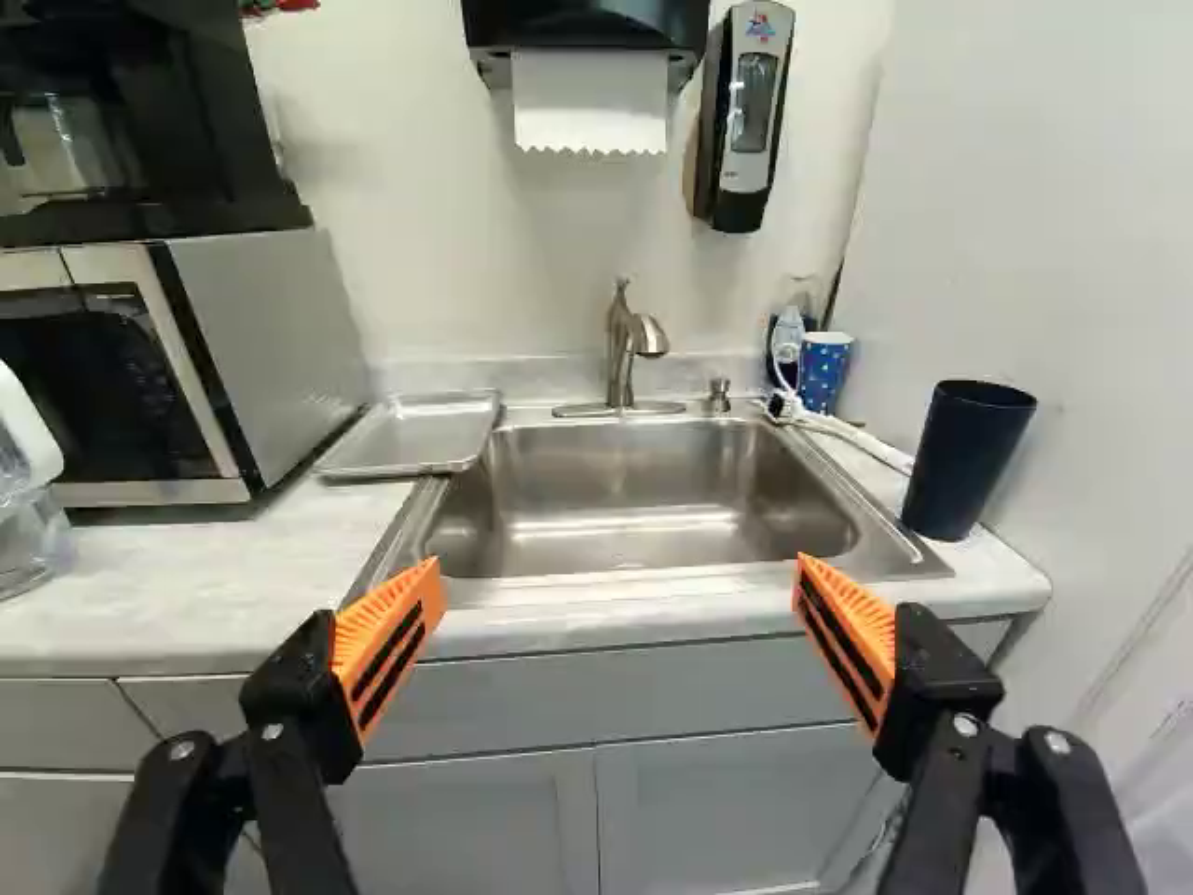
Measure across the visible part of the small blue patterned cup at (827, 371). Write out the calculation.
Actual span ≈ 8.0 cm
Edge pixels: (800, 364), (845, 376)
Span in the image = √((845 - 800)² + (376 - 364)²) = 47 px
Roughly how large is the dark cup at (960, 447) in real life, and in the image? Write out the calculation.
Actual span ≈ 18.2 cm
Edge pixels: (918, 532), (992, 384)
Span in the image = √((992 - 918)² + (532 - 384)²) = 165 px
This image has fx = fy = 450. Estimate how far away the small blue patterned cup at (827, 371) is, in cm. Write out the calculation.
Distance = focal length × actual span / span in the image = 450 × 8.0 / 47 = 76.6 cm
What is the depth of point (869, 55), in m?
0.703
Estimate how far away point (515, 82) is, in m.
0.555
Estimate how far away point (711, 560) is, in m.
0.794
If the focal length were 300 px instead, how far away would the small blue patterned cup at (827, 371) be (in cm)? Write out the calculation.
Distance = focal length × actual span / span in the image = 300 × 8.0 / 47 = 51.1 cm
